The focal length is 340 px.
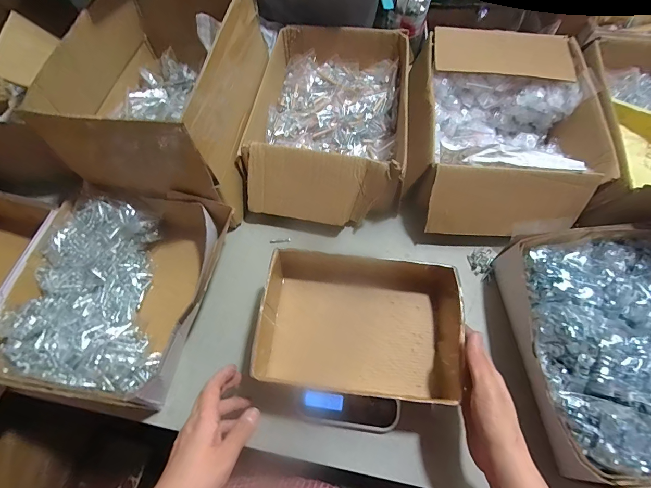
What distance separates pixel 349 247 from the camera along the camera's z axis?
22.84 inches

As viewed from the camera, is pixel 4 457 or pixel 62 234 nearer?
pixel 62 234

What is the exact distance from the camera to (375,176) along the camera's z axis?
52.1 cm

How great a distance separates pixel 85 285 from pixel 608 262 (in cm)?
73.9

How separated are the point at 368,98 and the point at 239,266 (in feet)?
1.302

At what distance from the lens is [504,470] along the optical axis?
0.332 meters

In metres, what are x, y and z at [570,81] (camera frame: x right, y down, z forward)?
(0.408, -0.271, 0.573)

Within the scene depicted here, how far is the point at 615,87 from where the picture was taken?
0.631m

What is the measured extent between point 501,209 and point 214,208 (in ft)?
1.474

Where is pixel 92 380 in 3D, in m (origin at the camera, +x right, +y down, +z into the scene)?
(-0.315, 0.185, 0.459)

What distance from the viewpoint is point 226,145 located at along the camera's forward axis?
503 millimetres

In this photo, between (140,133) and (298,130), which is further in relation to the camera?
(298,130)

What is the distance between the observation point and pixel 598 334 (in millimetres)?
397

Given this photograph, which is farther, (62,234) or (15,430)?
(15,430)

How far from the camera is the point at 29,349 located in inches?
17.23

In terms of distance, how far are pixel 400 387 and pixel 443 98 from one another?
48.4 cm

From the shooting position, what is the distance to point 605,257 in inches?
18.60

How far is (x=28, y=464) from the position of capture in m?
0.600

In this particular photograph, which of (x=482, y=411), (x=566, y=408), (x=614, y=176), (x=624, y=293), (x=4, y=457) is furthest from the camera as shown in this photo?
(x=4, y=457)

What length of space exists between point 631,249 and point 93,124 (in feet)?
2.620

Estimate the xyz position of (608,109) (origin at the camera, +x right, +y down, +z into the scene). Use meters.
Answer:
(0.432, -0.206, 0.527)

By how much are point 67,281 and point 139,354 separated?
0.146 meters

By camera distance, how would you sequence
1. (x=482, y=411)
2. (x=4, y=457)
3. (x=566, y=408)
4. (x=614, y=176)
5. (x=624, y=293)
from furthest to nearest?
(x=4, y=457), (x=614, y=176), (x=624, y=293), (x=566, y=408), (x=482, y=411)
